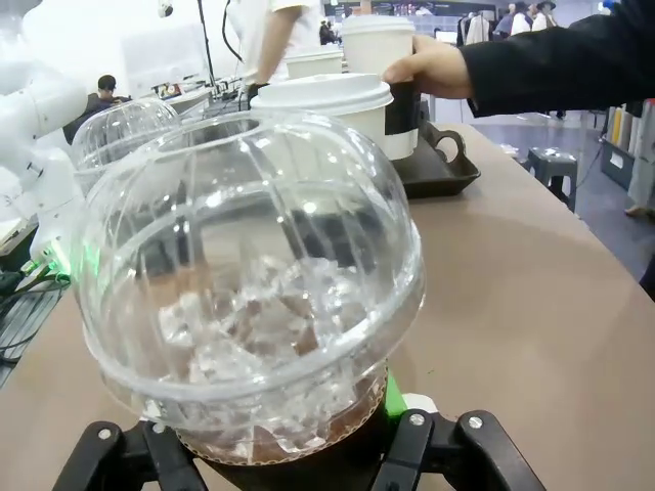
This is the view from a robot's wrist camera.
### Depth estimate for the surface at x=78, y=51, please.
65.0 in

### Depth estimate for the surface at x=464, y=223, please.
14.8 in

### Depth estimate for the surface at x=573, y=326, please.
9.3 in

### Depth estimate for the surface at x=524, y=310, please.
10.2 in

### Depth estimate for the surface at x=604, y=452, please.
5.9 in

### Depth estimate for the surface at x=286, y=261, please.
3.1 in

